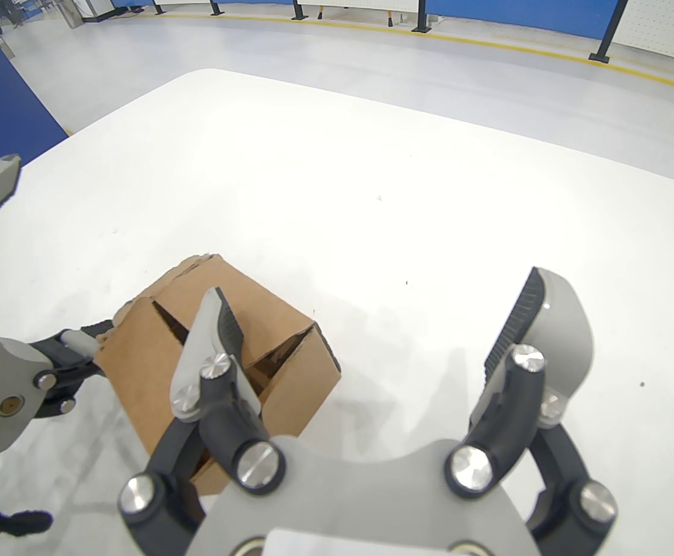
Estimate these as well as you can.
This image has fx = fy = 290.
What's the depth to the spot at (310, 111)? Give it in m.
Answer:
Approximately 0.418 meters.
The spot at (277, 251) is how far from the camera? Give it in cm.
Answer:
Approximately 27.0 centimeters.
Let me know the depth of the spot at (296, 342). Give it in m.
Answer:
Approximately 0.134 meters.
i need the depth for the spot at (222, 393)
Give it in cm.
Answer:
Approximately 8.0 centimeters.
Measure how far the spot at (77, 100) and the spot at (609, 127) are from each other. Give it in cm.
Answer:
Approximately 404.9 centimeters.
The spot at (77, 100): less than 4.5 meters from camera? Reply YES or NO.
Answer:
YES.
